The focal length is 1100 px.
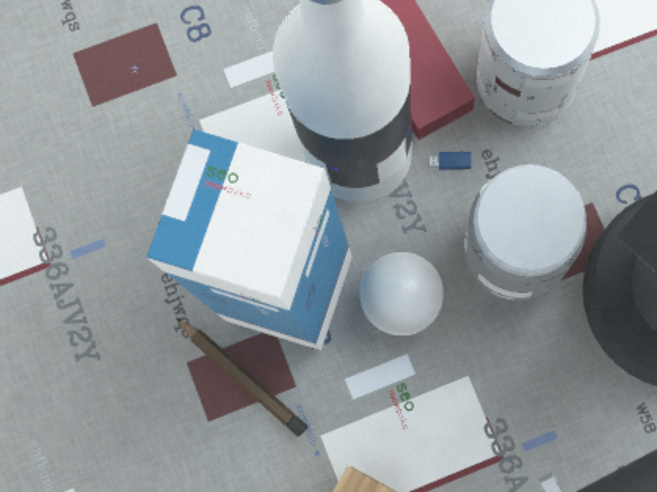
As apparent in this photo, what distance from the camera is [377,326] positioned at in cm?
73.9

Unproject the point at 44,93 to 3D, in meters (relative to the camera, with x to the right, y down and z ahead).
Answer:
(-0.204, -0.110, 0.825)

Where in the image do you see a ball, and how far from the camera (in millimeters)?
(402, 293), 716 millimeters

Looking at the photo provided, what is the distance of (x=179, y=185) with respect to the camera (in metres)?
0.563

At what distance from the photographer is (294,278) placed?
0.569 m

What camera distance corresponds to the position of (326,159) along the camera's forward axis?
2.278 ft

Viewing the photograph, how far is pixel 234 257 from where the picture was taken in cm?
55.3

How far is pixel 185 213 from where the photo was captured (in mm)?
560

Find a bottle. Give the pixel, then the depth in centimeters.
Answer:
(344,72), 57.9 centimeters

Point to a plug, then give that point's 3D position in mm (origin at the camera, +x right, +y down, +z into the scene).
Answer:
[452,160], at (89, -61, 784)

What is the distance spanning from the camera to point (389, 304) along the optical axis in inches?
28.29

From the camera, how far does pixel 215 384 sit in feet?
2.530

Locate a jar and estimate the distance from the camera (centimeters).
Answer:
[524, 232], 67.5 centimeters

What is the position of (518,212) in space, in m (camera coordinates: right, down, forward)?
(0.118, -0.021, 0.678)
